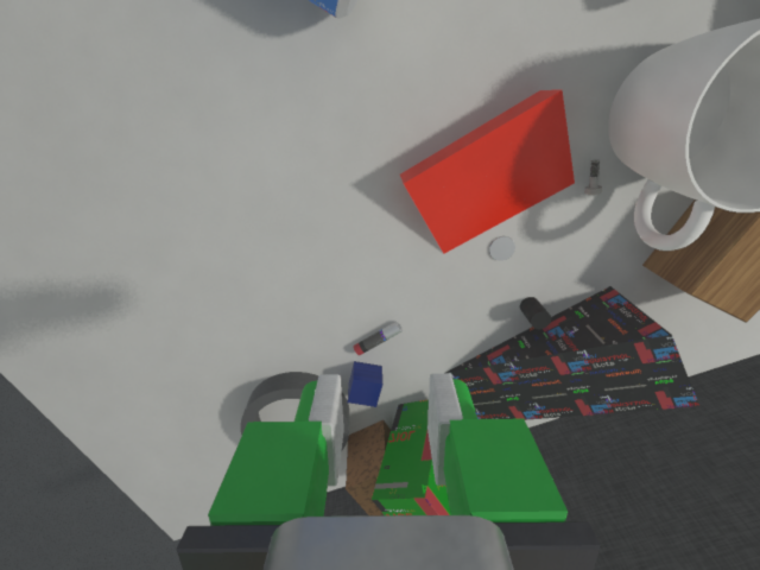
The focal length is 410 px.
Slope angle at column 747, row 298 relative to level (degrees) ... 0 deg
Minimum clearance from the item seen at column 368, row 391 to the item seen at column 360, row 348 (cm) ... 1.1 cm
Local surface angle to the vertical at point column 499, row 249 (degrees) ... 90 deg
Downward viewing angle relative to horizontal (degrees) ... 64 deg
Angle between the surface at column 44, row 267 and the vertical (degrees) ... 90 deg
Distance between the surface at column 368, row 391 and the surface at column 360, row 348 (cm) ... 3.7 cm
